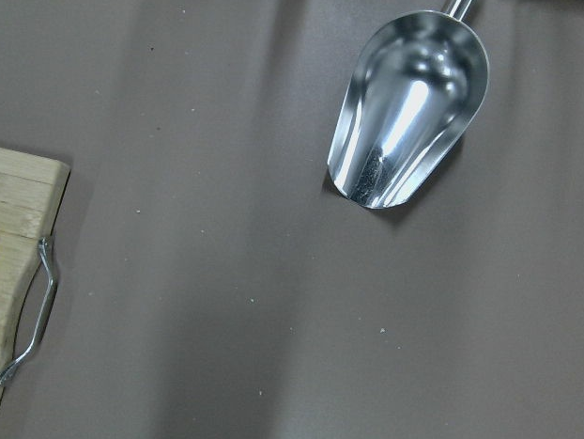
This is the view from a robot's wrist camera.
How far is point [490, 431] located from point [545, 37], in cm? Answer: 31.9
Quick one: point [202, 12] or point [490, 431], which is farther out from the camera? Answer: point [202, 12]
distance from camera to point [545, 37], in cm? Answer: 36.4
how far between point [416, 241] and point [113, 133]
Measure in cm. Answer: 26.6
